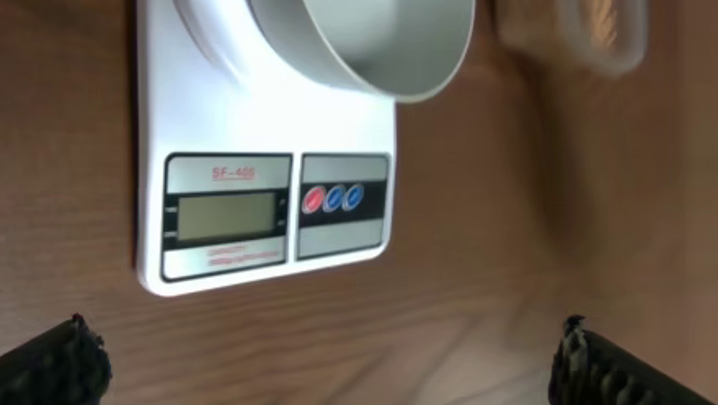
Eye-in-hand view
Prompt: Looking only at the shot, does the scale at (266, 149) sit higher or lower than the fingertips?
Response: higher

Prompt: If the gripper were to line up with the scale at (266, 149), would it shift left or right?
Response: left

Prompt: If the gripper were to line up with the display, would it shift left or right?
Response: left

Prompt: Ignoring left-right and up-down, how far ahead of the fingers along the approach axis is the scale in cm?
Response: 16.1 cm

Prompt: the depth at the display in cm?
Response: 24.0 cm

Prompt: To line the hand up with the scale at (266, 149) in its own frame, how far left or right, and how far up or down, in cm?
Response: 3.2 cm to the left, then 3.2 cm down

